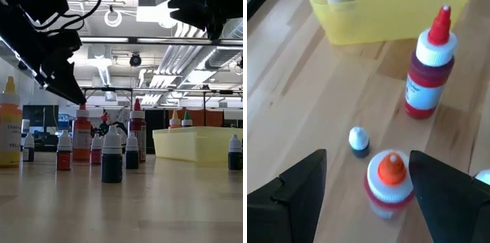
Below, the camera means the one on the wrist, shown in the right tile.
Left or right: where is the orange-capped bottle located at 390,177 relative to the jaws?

That's right.

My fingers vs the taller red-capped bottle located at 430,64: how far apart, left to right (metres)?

About 0.051 m to the right.

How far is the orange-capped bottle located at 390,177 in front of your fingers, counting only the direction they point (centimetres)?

Estimated 0.6 cm.

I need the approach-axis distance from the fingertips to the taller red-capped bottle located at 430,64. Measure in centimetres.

That'd be 7.8 cm.

